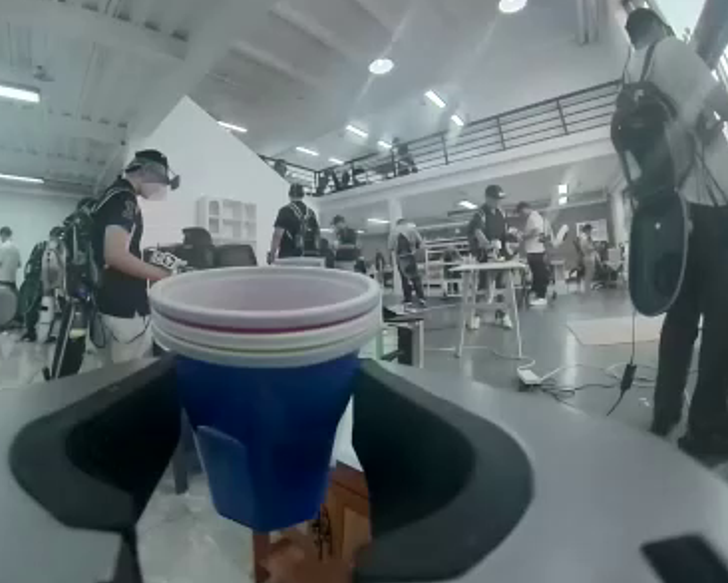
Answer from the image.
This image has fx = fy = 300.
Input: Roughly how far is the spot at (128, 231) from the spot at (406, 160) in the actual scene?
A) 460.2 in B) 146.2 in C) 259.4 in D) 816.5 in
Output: C
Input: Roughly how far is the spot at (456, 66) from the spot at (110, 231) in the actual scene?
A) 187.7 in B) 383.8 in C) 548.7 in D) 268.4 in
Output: D
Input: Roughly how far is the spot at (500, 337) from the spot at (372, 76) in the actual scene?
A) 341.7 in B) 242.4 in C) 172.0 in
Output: B
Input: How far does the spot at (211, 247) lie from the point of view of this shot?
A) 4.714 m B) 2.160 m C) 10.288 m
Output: B
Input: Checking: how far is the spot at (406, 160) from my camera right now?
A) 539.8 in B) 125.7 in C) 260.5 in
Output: C
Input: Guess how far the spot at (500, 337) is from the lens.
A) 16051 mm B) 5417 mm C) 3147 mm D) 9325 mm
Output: C
